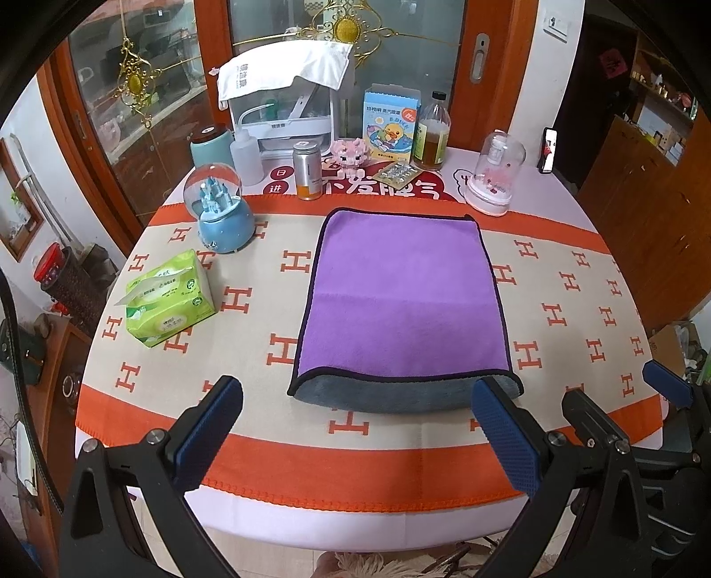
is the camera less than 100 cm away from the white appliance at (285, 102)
yep
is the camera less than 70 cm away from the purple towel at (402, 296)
yep
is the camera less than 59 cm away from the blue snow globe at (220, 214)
yep
